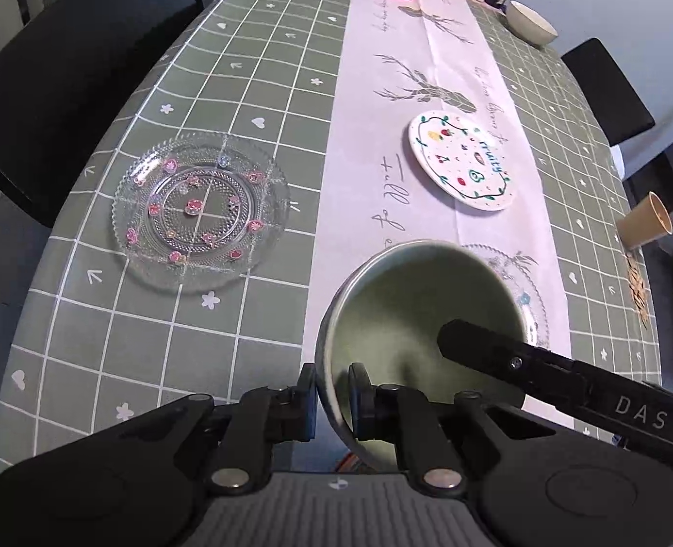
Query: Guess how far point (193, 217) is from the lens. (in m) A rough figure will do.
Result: 0.28 meters
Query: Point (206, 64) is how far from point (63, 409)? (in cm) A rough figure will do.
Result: 39 centimeters
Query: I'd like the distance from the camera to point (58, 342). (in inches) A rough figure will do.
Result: 8 inches
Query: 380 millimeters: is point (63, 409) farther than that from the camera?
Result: no
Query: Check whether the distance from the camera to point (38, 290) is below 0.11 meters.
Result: no
